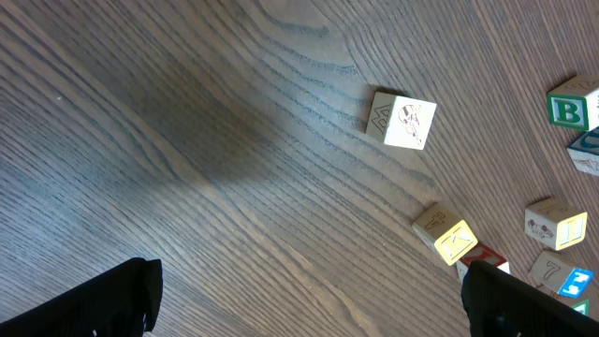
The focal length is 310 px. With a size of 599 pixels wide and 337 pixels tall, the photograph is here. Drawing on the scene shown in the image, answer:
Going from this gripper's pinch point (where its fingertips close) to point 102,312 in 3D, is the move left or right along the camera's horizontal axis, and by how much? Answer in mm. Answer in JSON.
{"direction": "left", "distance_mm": 46}

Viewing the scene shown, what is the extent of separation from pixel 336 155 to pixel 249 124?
6.6cm

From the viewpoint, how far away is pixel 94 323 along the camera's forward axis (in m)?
0.069

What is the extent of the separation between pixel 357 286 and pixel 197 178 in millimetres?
164

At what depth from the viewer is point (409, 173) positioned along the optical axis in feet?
0.783

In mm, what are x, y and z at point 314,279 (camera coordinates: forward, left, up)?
(250, -12, -91)

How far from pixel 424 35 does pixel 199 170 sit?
0.177m

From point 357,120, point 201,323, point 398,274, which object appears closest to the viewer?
point 357,120

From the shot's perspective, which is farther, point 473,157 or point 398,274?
point 398,274

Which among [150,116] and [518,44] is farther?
[518,44]

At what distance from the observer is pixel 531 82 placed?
9.32 inches

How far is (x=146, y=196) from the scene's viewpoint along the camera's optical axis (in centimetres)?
19.8

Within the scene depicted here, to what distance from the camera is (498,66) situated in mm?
226

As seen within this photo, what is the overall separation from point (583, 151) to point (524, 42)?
0.365 feet

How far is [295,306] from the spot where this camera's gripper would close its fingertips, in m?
0.180

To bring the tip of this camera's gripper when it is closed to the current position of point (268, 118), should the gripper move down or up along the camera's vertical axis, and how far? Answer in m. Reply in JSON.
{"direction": "up", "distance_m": 0.067}

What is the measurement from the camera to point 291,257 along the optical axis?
0.781ft

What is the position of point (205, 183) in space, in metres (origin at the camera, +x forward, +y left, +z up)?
(0.204, 0.064, -0.009)

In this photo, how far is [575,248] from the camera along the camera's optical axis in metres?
0.315

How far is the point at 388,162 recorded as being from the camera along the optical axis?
0.231 m

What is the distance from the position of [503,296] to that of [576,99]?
0.229 meters

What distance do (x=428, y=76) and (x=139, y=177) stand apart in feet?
0.681

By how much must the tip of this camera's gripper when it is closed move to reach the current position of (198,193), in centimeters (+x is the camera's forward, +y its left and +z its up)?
(11.0, 6.8, 1.7)

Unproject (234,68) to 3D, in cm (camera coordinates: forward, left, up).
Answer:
(18.6, 4.0, 6.1)

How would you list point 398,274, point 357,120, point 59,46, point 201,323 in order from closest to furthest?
1. point 59,46
2. point 357,120
3. point 201,323
4. point 398,274

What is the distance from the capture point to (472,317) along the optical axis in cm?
8.9

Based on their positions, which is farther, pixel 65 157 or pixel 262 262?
pixel 262 262
